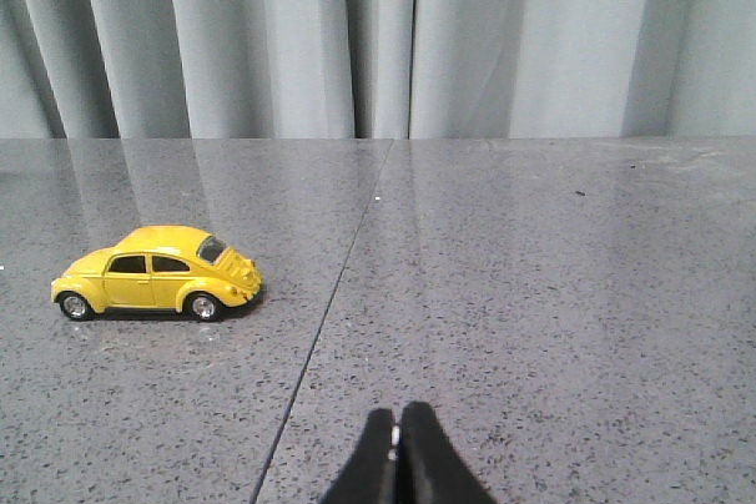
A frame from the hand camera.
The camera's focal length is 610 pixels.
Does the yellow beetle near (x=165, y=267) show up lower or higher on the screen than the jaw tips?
higher
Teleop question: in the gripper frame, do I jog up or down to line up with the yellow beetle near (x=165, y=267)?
down
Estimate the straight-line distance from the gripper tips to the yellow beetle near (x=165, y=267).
23.5 centimeters
